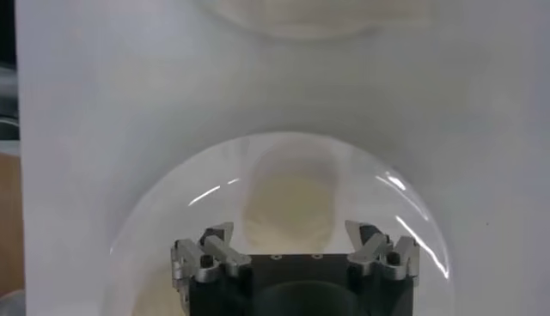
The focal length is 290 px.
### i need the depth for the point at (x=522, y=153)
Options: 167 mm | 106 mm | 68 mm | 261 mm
261 mm

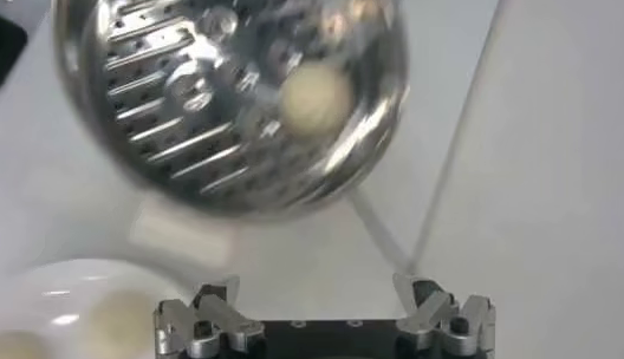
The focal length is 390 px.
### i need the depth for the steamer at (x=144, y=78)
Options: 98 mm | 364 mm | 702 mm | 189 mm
364 mm

